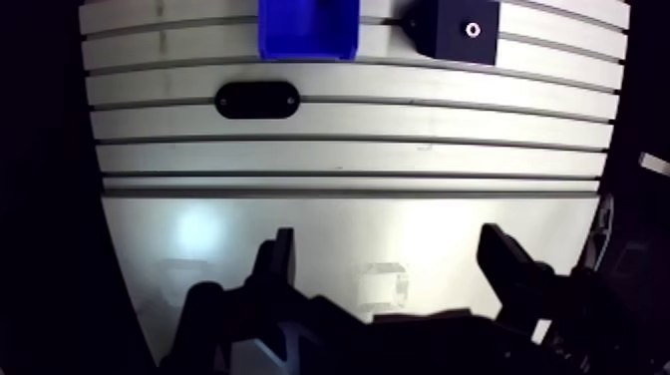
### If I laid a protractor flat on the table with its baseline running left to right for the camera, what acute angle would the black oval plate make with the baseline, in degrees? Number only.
2

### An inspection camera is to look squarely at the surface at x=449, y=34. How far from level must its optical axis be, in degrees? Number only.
88

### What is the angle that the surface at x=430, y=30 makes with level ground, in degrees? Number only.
83

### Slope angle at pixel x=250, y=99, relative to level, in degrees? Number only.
23

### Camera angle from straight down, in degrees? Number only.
23

